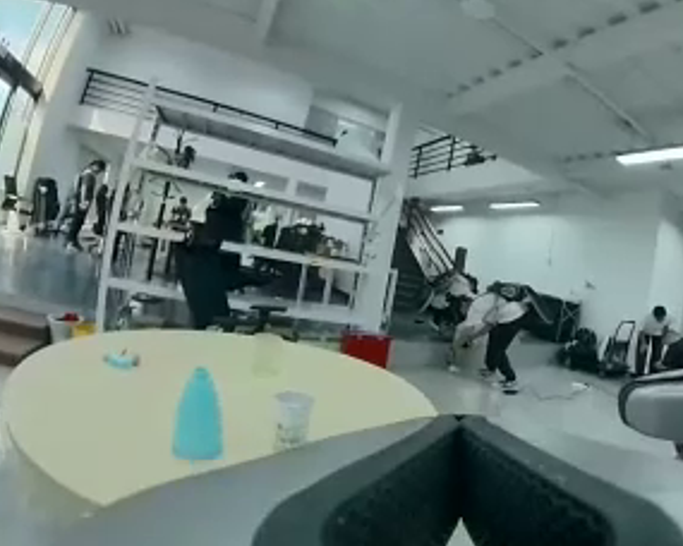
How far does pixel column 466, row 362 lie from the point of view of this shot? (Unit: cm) 380.5cm
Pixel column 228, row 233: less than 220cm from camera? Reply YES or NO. NO
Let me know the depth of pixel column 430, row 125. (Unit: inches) 130.5in
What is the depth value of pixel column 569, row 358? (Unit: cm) 431.0cm
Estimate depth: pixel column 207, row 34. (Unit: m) 2.649m
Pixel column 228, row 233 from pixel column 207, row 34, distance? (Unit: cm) 175.5cm
